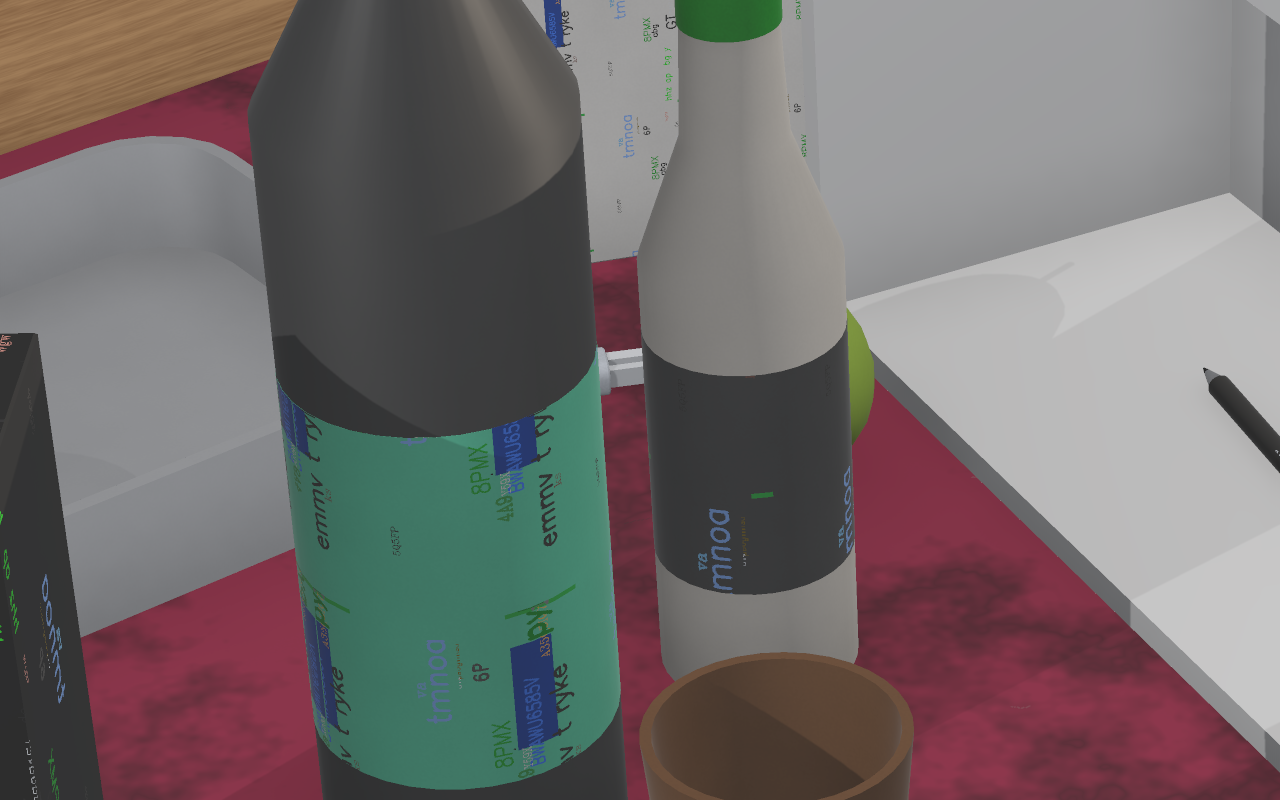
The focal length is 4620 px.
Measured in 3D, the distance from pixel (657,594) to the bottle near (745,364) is 0.14 meters.
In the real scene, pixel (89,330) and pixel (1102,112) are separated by 0.35 meters, point to point.
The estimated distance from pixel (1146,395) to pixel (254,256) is 0.32 meters.
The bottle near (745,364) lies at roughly 1.32 meters from the camera.
